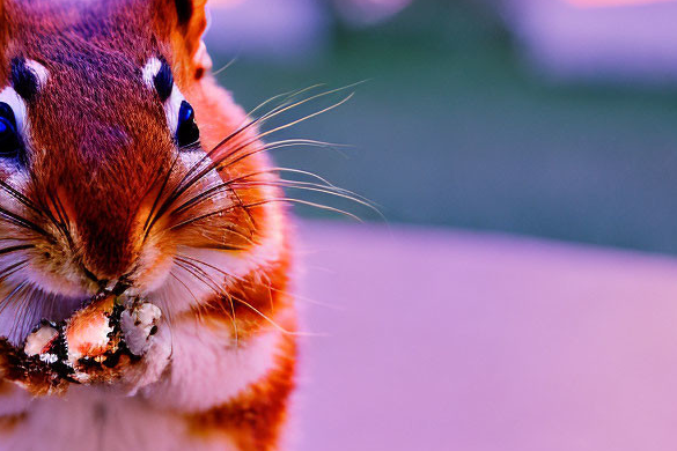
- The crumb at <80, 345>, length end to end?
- Roughly 2.4 cm.
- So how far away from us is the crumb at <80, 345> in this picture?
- Roughly 29.0 cm.
